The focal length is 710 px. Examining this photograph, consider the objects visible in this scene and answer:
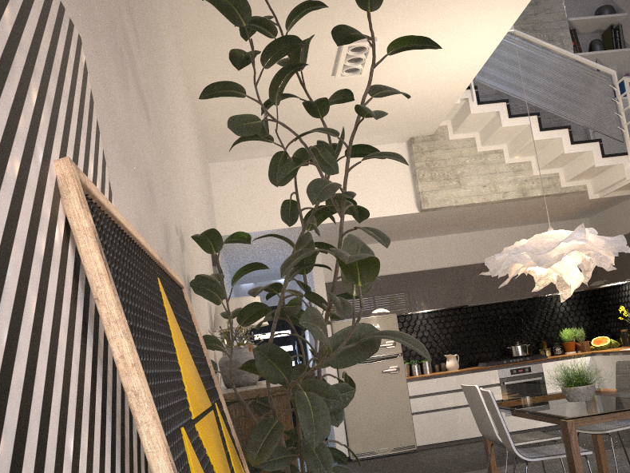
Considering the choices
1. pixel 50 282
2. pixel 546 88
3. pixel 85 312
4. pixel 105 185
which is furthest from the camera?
pixel 546 88

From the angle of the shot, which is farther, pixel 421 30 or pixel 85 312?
pixel 421 30

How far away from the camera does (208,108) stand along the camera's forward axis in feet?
20.4

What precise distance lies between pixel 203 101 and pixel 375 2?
3.84 metres

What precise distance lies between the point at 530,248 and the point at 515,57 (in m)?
2.89

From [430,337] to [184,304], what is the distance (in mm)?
7561

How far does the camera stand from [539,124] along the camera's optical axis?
278 inches

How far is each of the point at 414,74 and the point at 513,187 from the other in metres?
2.36

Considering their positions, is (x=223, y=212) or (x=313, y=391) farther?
(x=223, y=212)

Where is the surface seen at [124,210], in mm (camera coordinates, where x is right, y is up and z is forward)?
(-506, 69, 1890)

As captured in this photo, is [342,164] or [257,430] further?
[342,164]

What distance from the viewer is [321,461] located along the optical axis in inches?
91.4

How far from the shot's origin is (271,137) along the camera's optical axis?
300 centimetres

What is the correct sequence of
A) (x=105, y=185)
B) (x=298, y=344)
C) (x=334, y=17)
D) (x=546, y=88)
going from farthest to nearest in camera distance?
(x=298, y=344) > (x=546, y=88) > (x=334, y=17) > (x=105, y=185)

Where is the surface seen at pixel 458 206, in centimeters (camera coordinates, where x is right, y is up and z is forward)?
(159, 33, 782)

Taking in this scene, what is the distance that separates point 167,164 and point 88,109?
5.79 ft

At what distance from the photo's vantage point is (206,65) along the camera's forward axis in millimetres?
5371

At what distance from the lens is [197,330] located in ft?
8.00

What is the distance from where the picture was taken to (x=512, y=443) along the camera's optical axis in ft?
14.7

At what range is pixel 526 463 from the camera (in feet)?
14.7

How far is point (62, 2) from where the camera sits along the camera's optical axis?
1455 millimetres

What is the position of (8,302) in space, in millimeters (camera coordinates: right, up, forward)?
(-300, -65, 693)

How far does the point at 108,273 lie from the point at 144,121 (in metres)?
1.66
